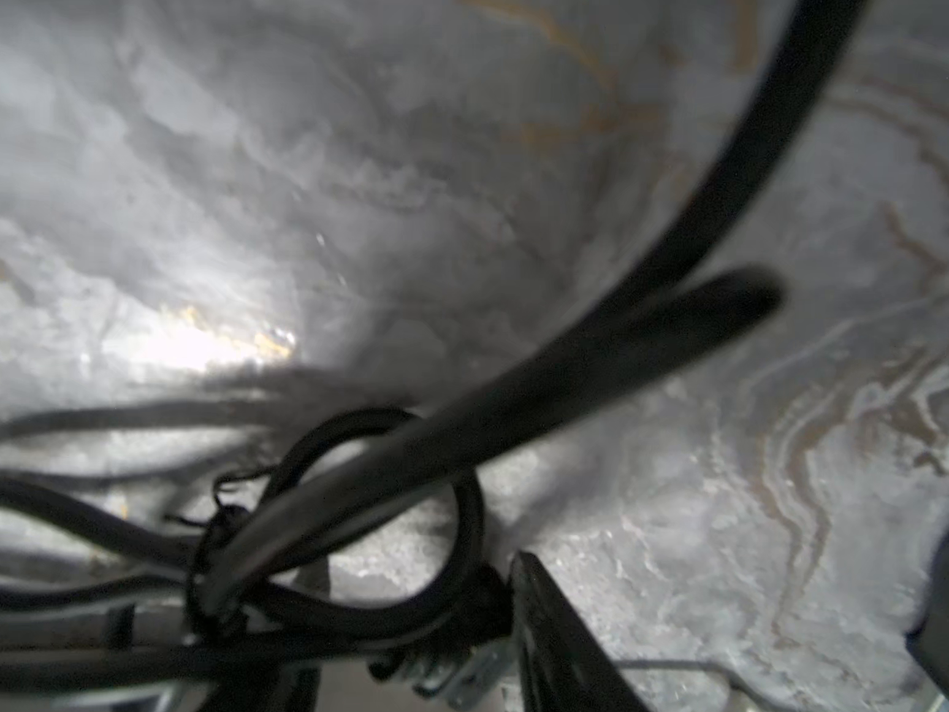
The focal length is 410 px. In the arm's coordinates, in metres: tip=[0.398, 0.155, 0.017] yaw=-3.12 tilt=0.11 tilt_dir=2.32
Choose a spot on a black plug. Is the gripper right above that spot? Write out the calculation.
Black plug: pixel (445, 661)
Spot straight below the gripper: (424, 547)
Gap right in the picture ≈ 0.004 m
Gap up in the picture ≈ -0.009 m
Picture right, in the arm's axes = (cos(yaw), sin(yaw)) = (cos(-3.12), sin(-3.12)) = (-1.000, -0.022)
Picture up, in the arm's axes = (-sin(yaw), cos(yaw)) = (0.022, -1.000)
Move = gap right * picture right + gap up * picture up = 0.004 * (-1.000, -0.022) + (-0.009) * (0.022, -1.000) = (-0.004, 0.009) m
New position = tip + move = (0.398, 0.155) + (-0.004, 0.009) = (0.394, 0.164) m
Length of the move = sqrt((-0.004)^2 + 0.009^2) = 0.010 m
Lined up (within 0.02 m)? 0.010 < 0.02, so yes
